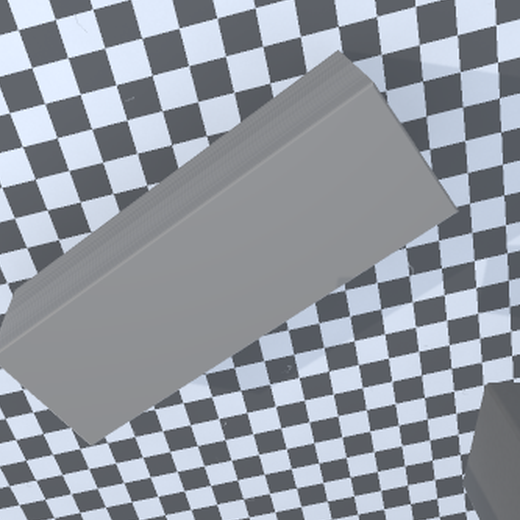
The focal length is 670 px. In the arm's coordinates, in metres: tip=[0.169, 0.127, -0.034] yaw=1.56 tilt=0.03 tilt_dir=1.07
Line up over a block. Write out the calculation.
Block: at (222, 252)
Spot straight below the gripper: (183, 258)
Gap right in the image ≈ 0.010 m
Gap up in the image ≈ 0.002 m
Image right, in the arm's axes = (cos(yaw), sin(yaw)) = (cos(1.56), sin(1.56)) = (0.011, 1.000)
Image up, in the arm's axes = (-sin(yaw), cos(yaw)) = (-1.000, 0.011)
Move = gap right * image right + gap up * image up = 0.010 * (0.011, 1.000) + 0.002 * (-1.000, 0.011) = (-0.002, 0.010) m
Target = tip + move = (0.169, 0.127) + (-0.002, 0.010) = (0.167, 0.137) m
Distance to move = sqrt((-0.002)^2 + 0.010^2) = 0.010 m
Lined up to begin with (within 0.02 m)? 0.010 < 0.02, so yes
